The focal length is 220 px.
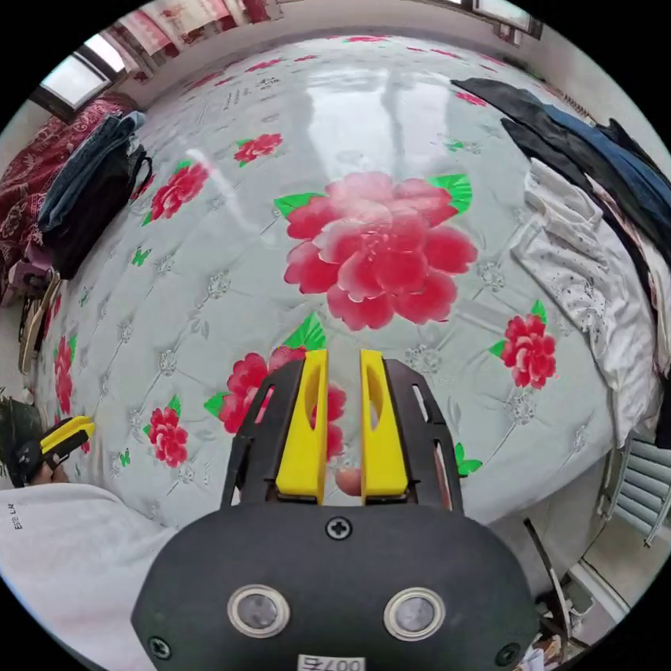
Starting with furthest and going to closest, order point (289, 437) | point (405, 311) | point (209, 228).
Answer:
point (209, 228) → point (405, 311) → point (289, 437)

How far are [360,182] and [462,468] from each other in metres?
0.332

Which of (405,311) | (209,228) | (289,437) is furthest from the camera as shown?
(209,228)

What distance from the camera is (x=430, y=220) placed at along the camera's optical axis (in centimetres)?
21.6

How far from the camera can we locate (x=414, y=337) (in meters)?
0.199

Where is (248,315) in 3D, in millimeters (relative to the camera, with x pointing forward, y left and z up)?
(224, 91, 23)

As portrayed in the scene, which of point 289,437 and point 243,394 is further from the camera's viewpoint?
point 243,394

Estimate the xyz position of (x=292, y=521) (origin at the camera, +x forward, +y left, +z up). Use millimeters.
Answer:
(41, 10, -44)

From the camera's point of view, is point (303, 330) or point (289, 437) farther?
point (303, 330)

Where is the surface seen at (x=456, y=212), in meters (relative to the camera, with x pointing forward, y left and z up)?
(0.214, -0.139, 0.143)

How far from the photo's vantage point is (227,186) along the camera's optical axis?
27.0 cm

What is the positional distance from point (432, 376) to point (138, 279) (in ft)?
1.414

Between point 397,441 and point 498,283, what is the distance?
21.7cm

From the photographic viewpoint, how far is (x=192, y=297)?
24.0cm

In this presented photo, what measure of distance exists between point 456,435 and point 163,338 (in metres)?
0.357

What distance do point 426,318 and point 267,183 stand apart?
0.267m

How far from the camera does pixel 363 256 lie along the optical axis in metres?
0.218

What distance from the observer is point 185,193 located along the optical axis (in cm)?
28.8

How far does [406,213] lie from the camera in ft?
0.726

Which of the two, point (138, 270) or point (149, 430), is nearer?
point (149, 430)

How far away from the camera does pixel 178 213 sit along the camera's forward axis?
0.278 m

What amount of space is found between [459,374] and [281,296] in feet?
0.627

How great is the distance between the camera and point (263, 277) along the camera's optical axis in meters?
0.229
